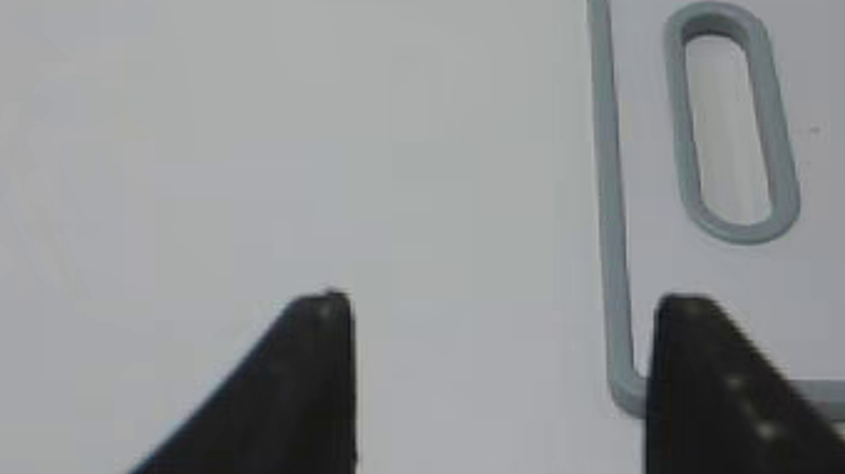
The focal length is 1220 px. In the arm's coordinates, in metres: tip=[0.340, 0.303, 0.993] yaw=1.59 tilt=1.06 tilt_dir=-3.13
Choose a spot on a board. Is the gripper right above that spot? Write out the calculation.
Board: at (843, 323)
Where the gripper would land: below the image
Error right in the image: about 0.115 m
Error up in the image: about 0.134 m
Image right, in the arm's axes = (cos(yaw), sin(yaw)) = (cos(1.59), sin(1.59)) = (-0.019, 1.000)
Image up, in the arm's axes = (-sin(yaw), cos(yaw)) = (-1.000, -0.019)
Move = error right * image right + error up * image up = 0.115 * (-0.019, 1.000) + 0.134 * (-1.000, -0.019) = (-0.136, 0.112) m
Goal = tip + move = (0.340, 0.303) + (-0.136, 0.112) = (0.204, 0.415) m
Length of the move = sqrt((-0.136)^2 + 0.112^2) = 0.176 m
Lined up (within 0.02 m)? 0.176 >= 0.02, so no
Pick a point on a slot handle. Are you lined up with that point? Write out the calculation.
Slot handle: at (731, 122)
Where the gripper would land: below the image
Error right in the image: about 0.091 m
Error up in the image: about 0.216 m
Image right, in the arm's axes = (cos(yaw), sin(yaw)) = (cos(1.59), sin(1.59)) = (-0.019, 1.000)
Image up, in the arm's axes = (-sin(yaw), cos(yaw)) = (-1.000, -0.019)
Move = error right * image right + error up * image up = 0.091 * (-0.019, 1.000) + 0.216 * (-1.000, -0.019) = (-0.218, 0.087) m
Goal = tip + move = (0.340, 0.303) + (-0.218, 0.087) = (0.122, 0.390) m
Length of the move = sqrt((-0.218)^2 + 0.087^2) = 0.235 m
Lined up (within 0.02 m)? 0.235 >= 0.02, so no
